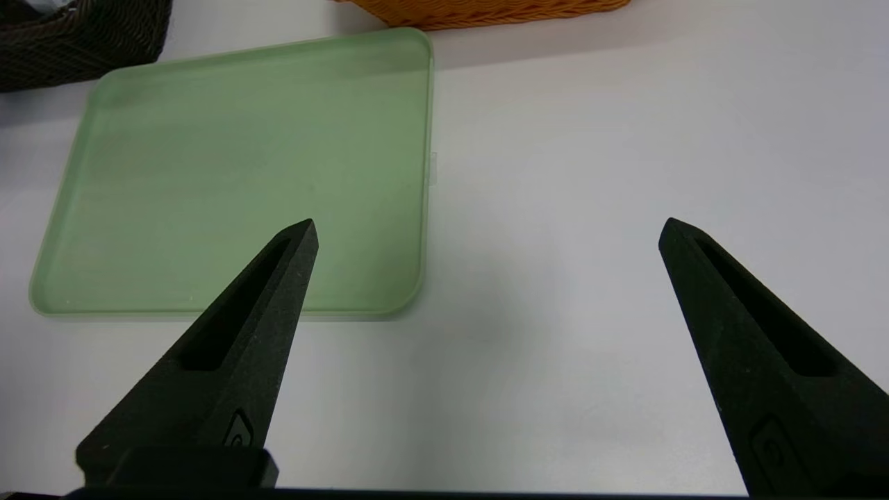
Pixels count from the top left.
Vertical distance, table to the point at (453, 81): 0.0 cm
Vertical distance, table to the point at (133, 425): 27.1 cm
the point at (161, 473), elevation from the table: 27.6 cm
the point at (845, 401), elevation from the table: 24.6 cm
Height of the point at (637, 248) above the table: 0.0 cm
